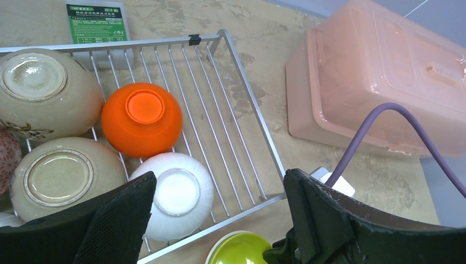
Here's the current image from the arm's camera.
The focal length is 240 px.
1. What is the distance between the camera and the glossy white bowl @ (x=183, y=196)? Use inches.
10.8 in
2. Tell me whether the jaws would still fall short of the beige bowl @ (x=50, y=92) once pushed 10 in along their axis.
Nope
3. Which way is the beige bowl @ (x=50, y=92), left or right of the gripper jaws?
Left
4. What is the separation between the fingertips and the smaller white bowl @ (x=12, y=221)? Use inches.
9.6 in
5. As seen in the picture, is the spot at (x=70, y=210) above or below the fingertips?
Below
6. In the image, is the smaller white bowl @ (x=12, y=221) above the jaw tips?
Nope
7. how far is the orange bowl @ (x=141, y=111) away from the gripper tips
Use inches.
7.5 in
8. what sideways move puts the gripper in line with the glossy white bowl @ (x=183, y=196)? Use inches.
Left by 2.1 in
